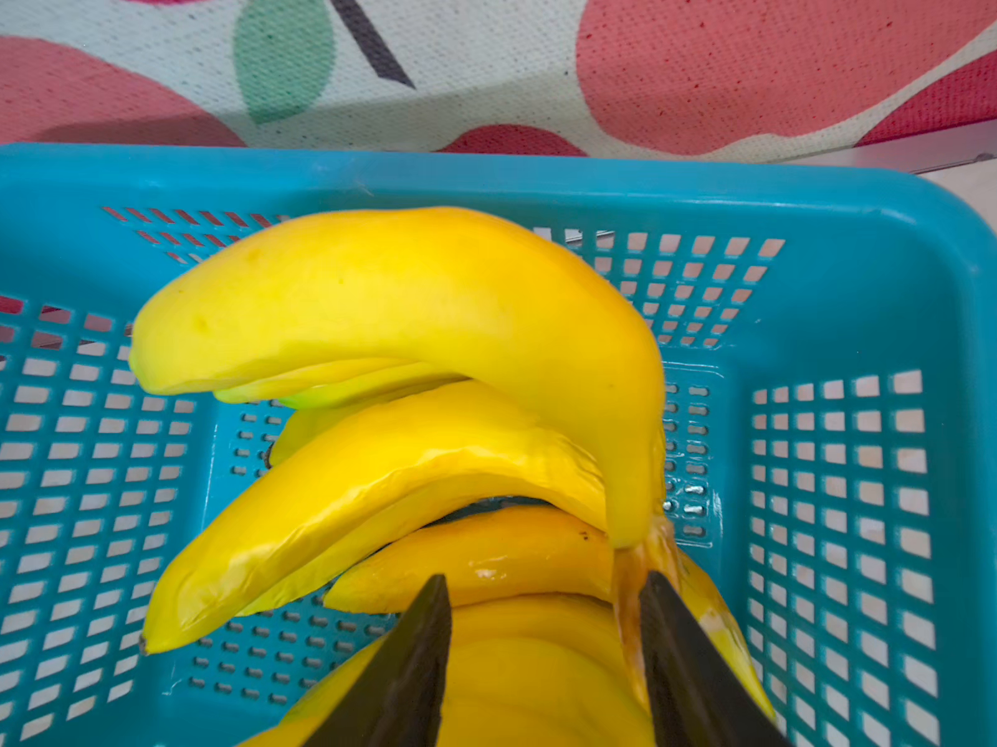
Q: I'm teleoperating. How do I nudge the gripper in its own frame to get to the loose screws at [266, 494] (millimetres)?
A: The camera can't see the loose screws from here.
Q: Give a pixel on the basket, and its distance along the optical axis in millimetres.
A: [521, 175], 125 mm
